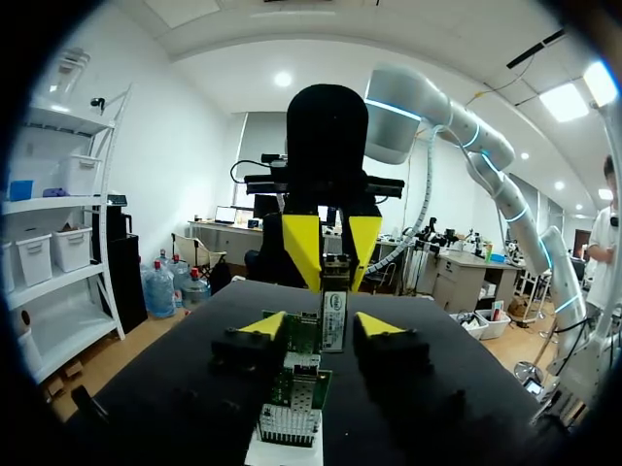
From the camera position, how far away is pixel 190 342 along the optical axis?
11.20 inches

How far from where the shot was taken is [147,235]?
157.4cm

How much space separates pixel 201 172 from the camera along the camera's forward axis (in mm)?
2455

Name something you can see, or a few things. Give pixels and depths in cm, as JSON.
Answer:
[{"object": "optical module", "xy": [333, 315], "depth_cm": 10.1}]

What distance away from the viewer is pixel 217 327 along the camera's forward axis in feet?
1.169

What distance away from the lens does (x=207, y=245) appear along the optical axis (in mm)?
2902

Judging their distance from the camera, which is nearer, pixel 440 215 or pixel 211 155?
pixel 211 155

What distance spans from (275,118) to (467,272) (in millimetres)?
3373

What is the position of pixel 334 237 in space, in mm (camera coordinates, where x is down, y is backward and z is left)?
(0, -2614, -183)

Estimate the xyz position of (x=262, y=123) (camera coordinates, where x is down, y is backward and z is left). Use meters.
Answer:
(-1.862, -2.884, 0.942)

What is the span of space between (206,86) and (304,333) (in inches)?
120.16

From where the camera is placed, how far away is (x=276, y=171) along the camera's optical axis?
0.551ft

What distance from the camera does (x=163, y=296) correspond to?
1.280 m

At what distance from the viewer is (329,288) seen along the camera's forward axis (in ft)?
0.336

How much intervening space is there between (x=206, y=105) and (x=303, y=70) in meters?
1.468

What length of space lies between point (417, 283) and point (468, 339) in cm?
206.3

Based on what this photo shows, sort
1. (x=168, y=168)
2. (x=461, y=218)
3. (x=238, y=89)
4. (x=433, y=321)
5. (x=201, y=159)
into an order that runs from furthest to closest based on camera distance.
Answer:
1. (x=461, y=218)
2. (x=201, y=159)
3. (x=238, y=89)
4. (x=168, y=168)
5. (x=433, y=321)

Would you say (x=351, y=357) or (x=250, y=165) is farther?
(x=250, y=165)
